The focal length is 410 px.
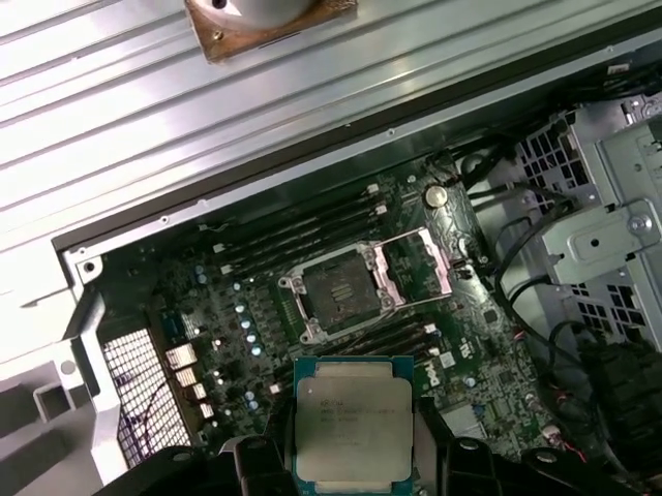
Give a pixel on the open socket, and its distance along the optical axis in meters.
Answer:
(335, 293), 0.379 meters

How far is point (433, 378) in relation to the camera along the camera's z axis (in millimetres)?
380

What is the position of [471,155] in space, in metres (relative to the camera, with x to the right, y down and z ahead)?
(0.139, -0.097, 0.402)

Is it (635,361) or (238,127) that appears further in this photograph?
(238,127)

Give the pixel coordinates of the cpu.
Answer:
(353, 417)

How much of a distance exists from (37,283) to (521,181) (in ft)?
1.328

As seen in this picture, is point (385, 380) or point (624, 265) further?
point (624, 265)

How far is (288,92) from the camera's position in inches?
15.97

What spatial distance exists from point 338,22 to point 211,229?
24.4 cm

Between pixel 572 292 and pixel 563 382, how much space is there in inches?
3.36

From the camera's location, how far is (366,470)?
14.9cm

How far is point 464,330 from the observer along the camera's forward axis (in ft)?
1.252

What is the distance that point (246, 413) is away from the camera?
0.377 meters

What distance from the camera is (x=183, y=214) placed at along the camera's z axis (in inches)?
9.10

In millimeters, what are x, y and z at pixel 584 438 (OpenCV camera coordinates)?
(232, 169, 369)

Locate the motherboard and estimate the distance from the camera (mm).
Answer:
(239,309), 372 mm

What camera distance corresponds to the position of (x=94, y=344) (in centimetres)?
24.4

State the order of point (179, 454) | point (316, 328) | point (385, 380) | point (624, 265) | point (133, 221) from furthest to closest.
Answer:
point (316, 328)
point (624, 265)
point (133, 221)
point (385, 380)
point (179, 454)

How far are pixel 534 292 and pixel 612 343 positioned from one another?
0.250ft

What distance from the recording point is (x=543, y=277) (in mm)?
396
